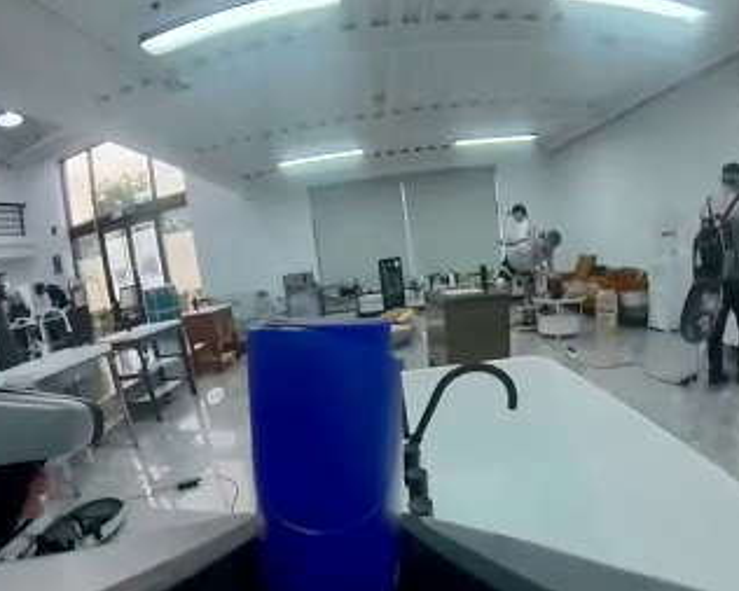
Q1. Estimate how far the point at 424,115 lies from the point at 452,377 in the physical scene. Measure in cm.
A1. 441.9 centimetres

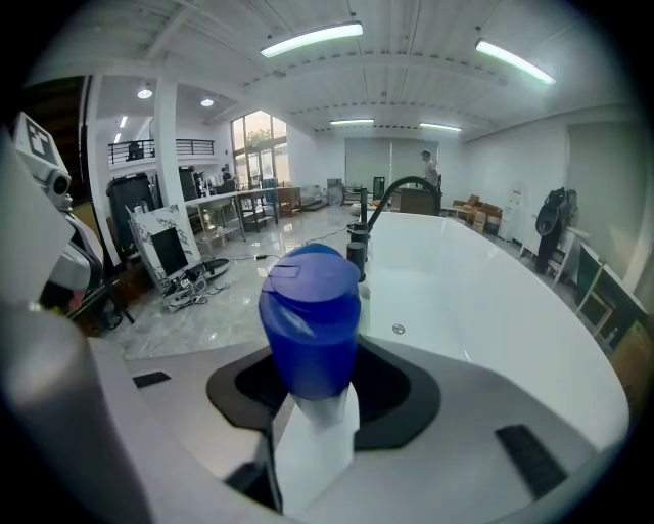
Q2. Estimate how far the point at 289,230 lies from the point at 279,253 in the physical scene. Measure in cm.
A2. 98.0 centimetres

